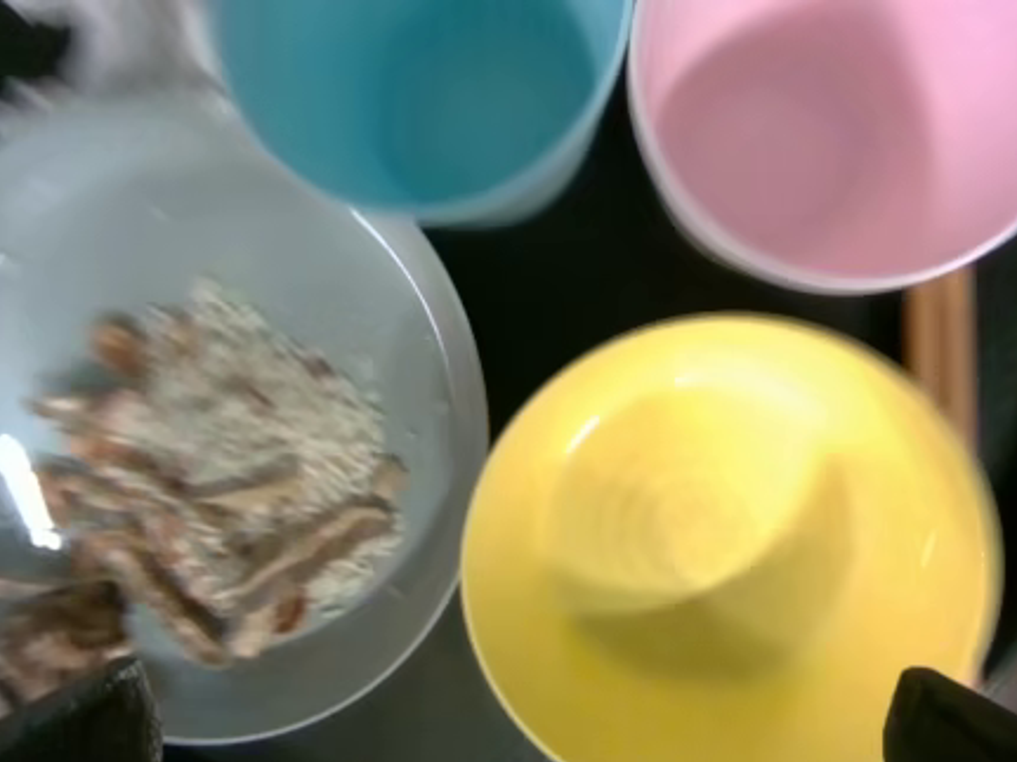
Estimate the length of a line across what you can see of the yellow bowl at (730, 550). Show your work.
Actual size ≈ 12.8 cm
Edge pixels: (550, 754), (903, 376)
Size in pixels = sqrt((903 - 550)^2 + (754 - 376)^2) = 517 px
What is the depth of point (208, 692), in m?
0.233
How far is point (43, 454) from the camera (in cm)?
23.6
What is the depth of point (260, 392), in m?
0.223
